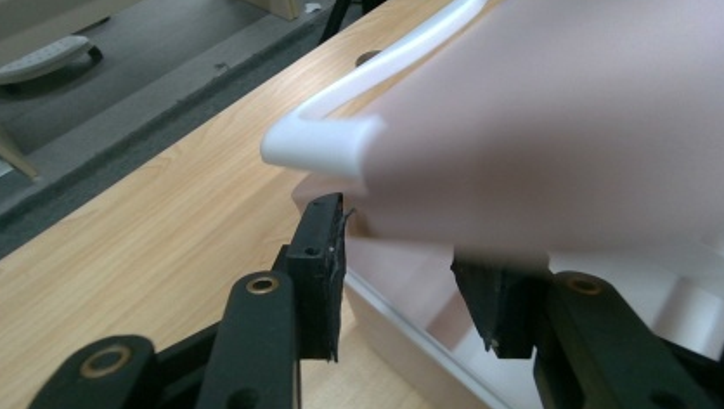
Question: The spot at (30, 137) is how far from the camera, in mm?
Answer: Approx. 1337 millimetres.

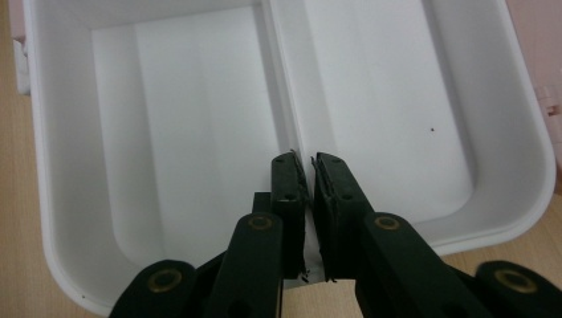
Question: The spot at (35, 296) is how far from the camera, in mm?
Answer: Approx. 203 millimetres.

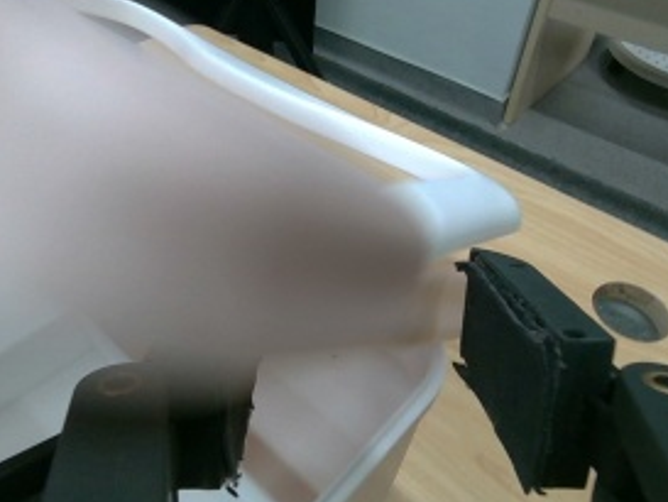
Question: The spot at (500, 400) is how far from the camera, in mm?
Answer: Approx. 87 millimetres.

